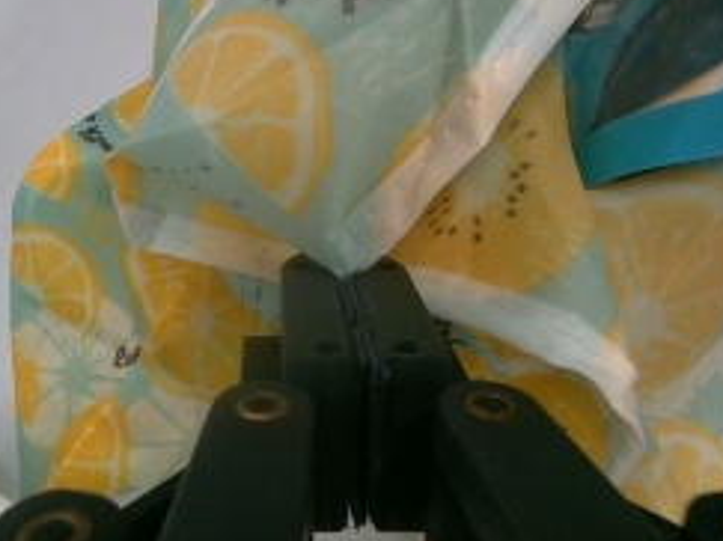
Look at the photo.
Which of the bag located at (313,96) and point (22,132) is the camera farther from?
The more distant is point (22,132).
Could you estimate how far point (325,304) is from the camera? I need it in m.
About 0.093 m from the camera.
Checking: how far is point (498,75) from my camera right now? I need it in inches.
3.7 in from the camera.
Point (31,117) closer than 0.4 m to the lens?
yes
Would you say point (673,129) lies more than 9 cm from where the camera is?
yes
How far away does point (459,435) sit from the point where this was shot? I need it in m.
That's 0.069 m.
